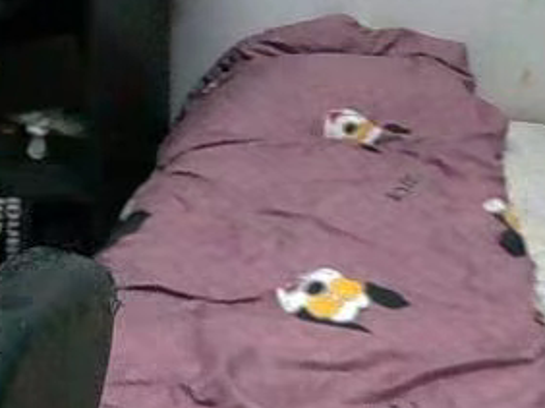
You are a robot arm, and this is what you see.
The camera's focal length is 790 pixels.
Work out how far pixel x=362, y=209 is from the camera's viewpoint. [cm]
95.3 cm
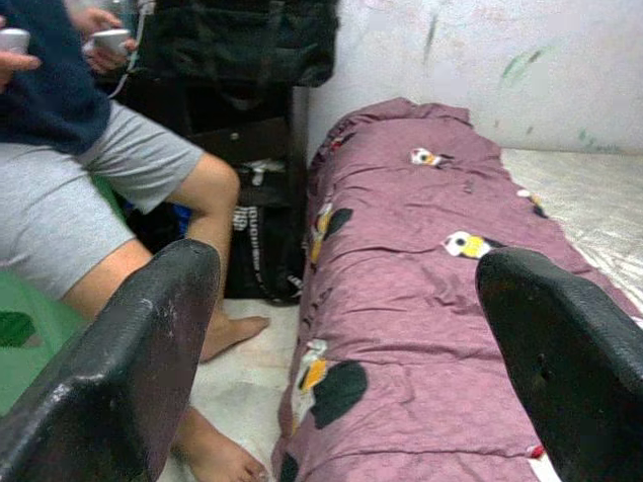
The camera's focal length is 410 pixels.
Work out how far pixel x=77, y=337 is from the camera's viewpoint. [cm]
6.1 cm
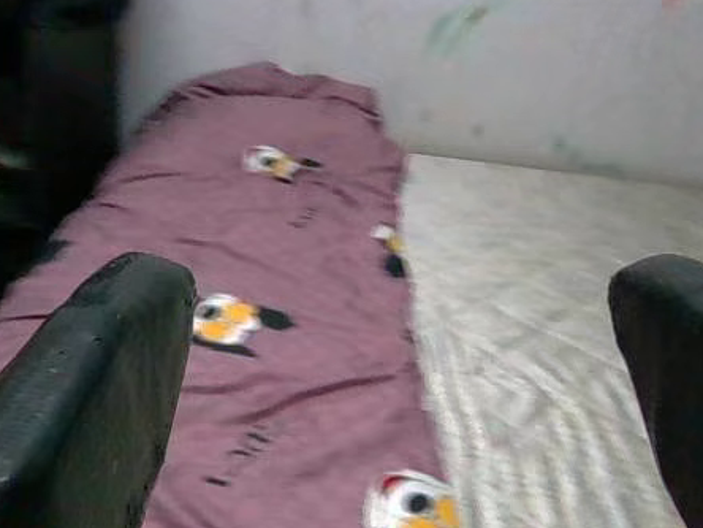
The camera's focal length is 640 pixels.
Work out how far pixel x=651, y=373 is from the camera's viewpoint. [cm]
9.2 cm
